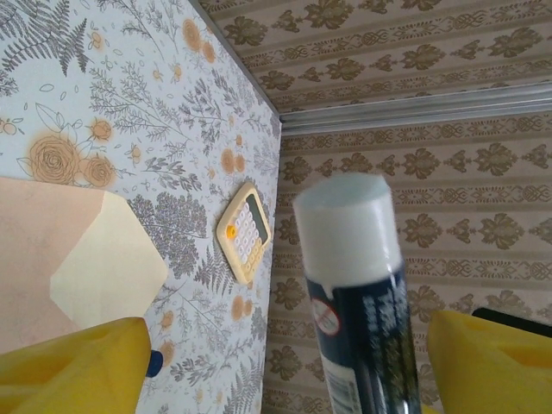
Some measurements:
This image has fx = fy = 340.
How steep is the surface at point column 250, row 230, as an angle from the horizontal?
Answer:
Approx. 0°.
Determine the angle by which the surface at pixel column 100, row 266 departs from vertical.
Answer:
Approx. 89°.
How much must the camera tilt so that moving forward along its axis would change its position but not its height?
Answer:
Approx. 21°.
